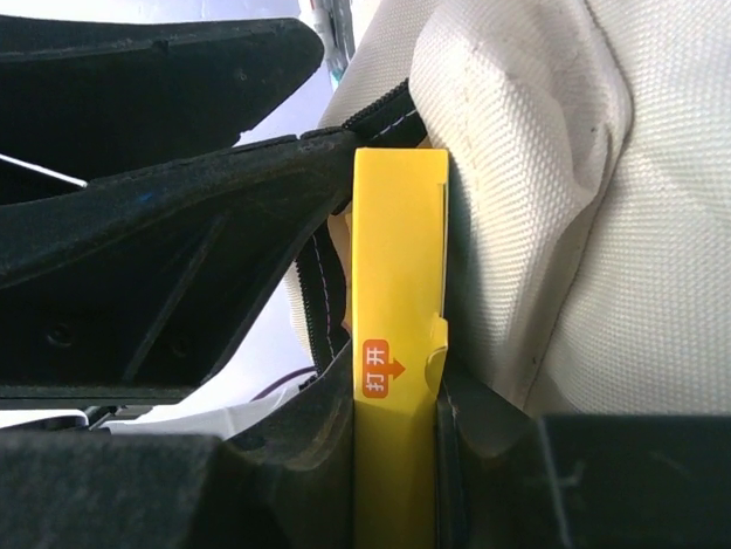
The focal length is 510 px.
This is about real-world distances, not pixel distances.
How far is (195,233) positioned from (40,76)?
0.169 ft

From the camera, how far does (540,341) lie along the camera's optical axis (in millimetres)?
111

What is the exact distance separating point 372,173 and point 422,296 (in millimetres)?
25

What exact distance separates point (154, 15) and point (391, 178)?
654 mm

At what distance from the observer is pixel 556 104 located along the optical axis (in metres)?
0.086

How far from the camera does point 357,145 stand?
4.58 inches

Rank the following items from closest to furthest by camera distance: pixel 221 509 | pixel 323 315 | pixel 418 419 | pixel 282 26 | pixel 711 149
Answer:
pixel 221 509
pixel 711 149
pixel 418 419
pixel 282 26
pixel 323 315

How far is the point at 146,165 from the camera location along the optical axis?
0.488 feet

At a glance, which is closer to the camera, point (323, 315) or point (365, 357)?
point (365, 357)

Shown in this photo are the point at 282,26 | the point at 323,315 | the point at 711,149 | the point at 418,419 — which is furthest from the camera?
the point at 323,315

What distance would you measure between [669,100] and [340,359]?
0.082m

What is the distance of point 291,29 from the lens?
0.133 metres

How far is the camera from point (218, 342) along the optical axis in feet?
0.451

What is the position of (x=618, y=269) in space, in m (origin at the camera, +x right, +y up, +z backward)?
(0.048, 0.001, -0.092)

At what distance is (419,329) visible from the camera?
95mm

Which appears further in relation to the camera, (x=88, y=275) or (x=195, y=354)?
(x=195, y=354)

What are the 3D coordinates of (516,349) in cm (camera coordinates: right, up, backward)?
(3.3, -1.6, -10.8)

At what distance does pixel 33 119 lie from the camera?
128mm

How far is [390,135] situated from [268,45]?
43 millimetres

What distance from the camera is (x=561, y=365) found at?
0.358ft

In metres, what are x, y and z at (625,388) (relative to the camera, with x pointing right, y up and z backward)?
(0.049, -0.022, -0.092)

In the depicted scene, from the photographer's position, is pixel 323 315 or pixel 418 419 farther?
pixel 323 315

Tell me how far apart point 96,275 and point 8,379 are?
0.026 meters
